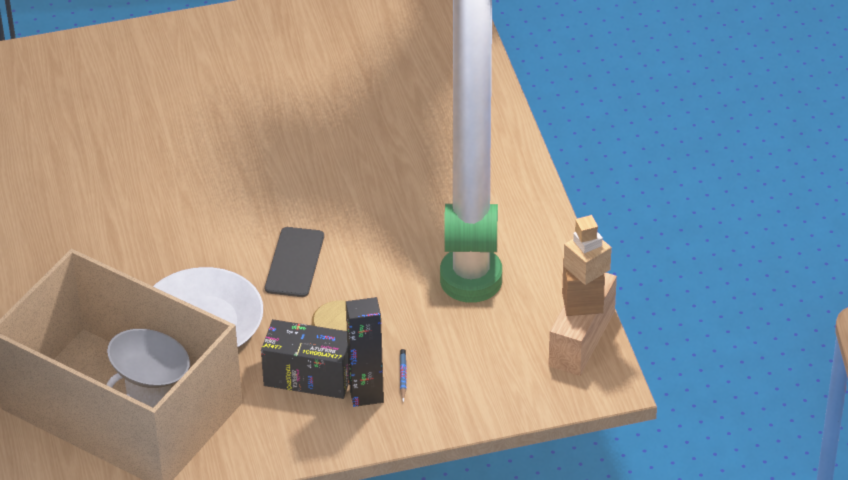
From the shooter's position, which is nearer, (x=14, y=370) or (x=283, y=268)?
(x=14, y=370)

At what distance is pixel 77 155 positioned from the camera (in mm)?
4478

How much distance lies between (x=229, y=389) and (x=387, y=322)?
30.2 cm

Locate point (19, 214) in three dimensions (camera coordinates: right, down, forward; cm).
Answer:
(-64.9, -4.1, 438.1)

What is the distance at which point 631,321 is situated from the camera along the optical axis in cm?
504.3

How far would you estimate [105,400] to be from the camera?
3.903 metres

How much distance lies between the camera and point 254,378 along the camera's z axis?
4.123 meters

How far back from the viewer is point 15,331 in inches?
158.33

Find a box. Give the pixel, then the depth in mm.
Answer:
(365, 351), 3998 mm

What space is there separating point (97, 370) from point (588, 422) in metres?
0.747

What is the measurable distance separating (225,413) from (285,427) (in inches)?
3.60

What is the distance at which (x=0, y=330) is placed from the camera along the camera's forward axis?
398.3 centimetres

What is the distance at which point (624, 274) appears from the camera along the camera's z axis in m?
5.129

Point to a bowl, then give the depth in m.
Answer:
(148, 358), 4.018 m

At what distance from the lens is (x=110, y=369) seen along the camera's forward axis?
4.136 meters

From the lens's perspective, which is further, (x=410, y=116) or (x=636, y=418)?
(x=410, y=116)

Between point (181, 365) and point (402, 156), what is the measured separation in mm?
648

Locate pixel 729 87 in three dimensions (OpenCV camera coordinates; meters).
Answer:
(0.615, -0.307, 5.498)

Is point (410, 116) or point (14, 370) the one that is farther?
point (410, 116)
